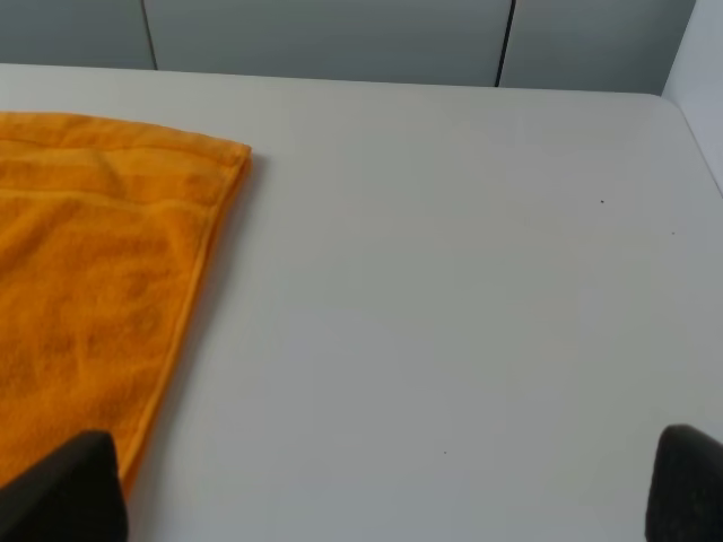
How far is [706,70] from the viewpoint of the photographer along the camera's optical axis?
630 millimetres

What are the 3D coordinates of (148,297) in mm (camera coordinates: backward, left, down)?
(-461, 142, 14)

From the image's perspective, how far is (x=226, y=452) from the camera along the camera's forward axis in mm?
399

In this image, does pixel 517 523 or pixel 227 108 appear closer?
pixel 517 523

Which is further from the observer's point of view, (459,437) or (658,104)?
(658,104)

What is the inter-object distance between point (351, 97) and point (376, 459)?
0.37 meters

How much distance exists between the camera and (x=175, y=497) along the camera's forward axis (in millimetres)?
380

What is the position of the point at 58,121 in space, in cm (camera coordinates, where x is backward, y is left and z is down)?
(-56.7, 24.9, -12.8)

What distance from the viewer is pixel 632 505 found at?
1.274ft

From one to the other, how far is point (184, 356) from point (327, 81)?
334mm

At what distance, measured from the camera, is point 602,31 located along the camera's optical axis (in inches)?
27.84

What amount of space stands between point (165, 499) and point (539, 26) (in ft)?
1.91

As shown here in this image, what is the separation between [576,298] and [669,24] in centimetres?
37.9

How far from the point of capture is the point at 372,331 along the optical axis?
0.46 metres

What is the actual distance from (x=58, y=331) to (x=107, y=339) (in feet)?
0.10

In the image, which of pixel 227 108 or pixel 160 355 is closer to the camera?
pixel 160 355

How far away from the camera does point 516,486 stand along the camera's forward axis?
1.289 feet

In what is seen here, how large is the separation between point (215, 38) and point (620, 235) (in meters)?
0.47

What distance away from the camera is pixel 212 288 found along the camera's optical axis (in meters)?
0.48

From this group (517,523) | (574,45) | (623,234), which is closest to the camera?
(517,523)

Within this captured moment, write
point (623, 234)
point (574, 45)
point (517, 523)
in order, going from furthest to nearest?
point (574, 45), point (623, 234), point (517, 523)

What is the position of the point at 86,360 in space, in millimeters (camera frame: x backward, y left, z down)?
(-427, 170, 53)

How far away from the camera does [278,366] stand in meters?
0.44
